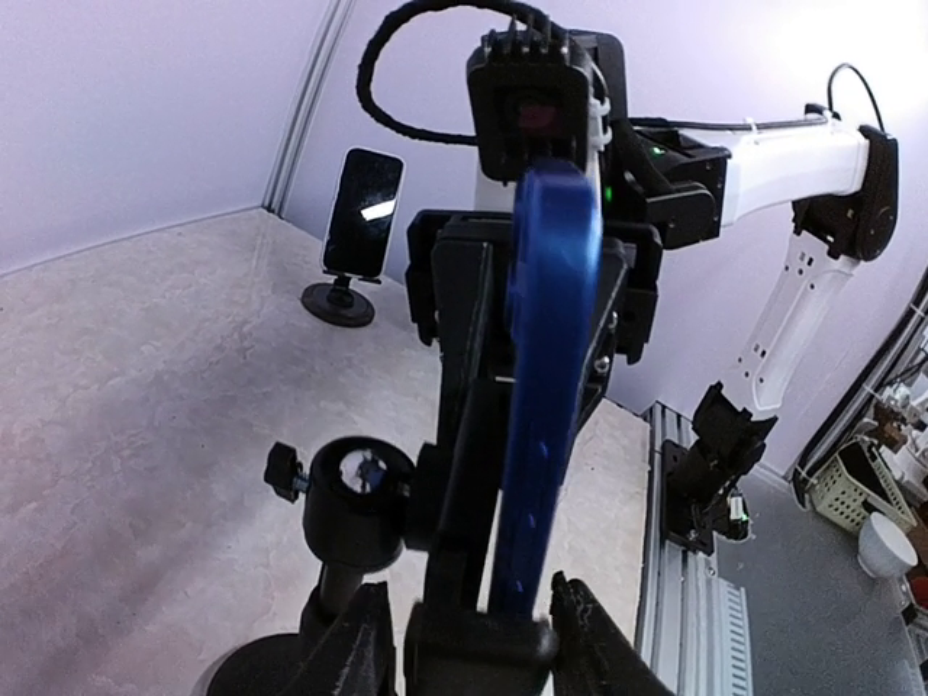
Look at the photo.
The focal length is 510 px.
How wide is the phone located at (355, 242) from the gripper's point of view? In meters, please. 0.068 meters.
At what distance from the camera does the phone located at (355, 242) appear? In meters, please. 0.564 meters.
depth of the stand located at (340, 305)
In meters, please. 0.613 meters.
